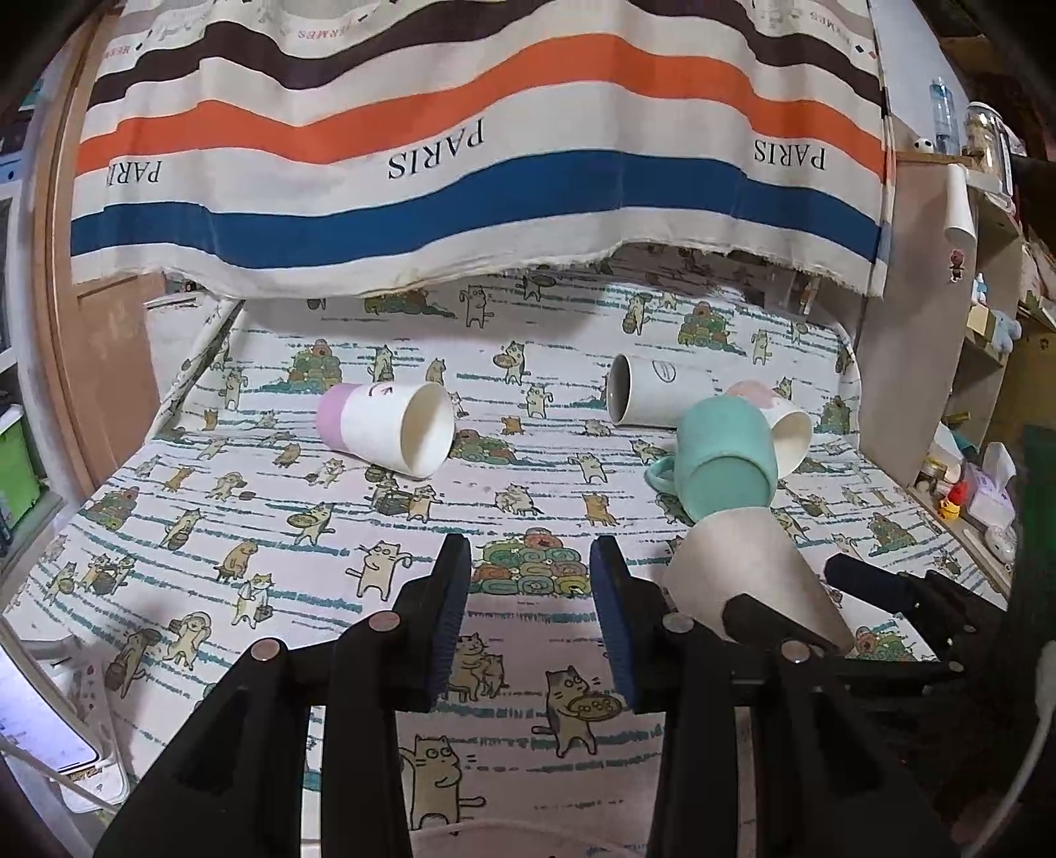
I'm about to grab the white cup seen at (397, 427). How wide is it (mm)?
67 mm
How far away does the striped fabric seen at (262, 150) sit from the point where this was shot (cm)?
28.6 cm
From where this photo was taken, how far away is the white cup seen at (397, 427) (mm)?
286 mm
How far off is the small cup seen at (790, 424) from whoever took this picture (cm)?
36.7 cm
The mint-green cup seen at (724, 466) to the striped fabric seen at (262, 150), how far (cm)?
54.6 cm
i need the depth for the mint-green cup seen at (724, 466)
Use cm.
26.1 cm
